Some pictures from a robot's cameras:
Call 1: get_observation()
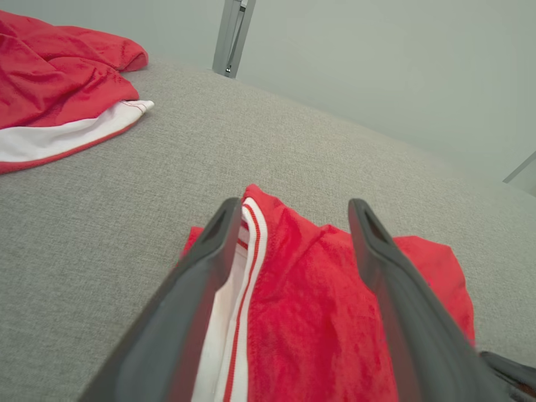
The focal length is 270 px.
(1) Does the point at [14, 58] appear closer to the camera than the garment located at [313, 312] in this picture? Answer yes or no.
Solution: no
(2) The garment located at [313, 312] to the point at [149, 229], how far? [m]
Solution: Looks like 0.121 metres.
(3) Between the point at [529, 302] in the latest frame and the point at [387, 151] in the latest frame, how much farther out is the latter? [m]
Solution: Around 0.133 metres deeper.
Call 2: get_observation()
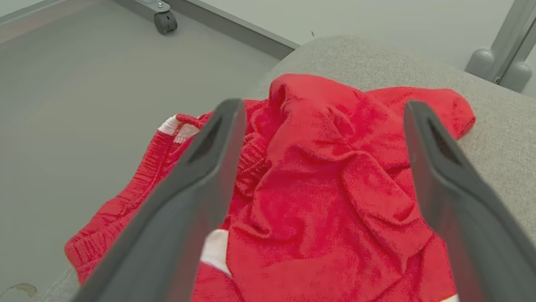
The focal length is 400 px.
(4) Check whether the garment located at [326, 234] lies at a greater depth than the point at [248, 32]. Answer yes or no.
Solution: no
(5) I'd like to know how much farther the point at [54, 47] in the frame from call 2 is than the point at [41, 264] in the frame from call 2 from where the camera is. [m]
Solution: Just about 0.314 metres.
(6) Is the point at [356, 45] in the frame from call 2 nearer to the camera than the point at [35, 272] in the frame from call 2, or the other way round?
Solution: The point at [356, 45] in the frame from call 2, I think.
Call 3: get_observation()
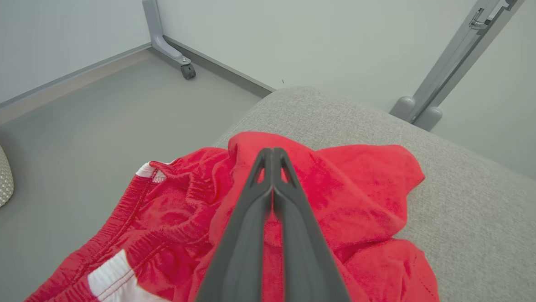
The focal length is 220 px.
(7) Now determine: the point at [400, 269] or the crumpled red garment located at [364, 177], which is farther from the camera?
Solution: Looks like the crumpled red garment located at [364, 177].
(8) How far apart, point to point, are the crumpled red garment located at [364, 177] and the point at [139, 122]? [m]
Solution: It's about 0.700 metres.
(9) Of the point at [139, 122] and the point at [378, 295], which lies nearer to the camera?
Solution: The point at [378, 295] is the nearer one.
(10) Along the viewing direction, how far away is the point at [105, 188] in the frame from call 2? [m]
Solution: That's 0.719 metres.
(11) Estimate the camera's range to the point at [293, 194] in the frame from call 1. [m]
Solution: Roughly 0.250 metres from the viewpoint.
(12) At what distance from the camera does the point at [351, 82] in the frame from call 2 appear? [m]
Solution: Depth: 0.360 metres.
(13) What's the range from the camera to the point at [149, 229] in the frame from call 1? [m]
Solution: I'd estimate 0.190 metres.
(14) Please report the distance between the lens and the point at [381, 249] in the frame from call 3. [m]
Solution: Looks like 0.132 metres.
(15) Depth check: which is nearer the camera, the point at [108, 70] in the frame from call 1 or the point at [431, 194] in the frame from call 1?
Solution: That's the point at [108, 70] in the frame from call 1.
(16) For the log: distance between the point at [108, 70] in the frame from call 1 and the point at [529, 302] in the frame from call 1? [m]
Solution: roughly 0.488 metres
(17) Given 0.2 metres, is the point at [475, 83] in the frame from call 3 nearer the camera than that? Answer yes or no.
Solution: no
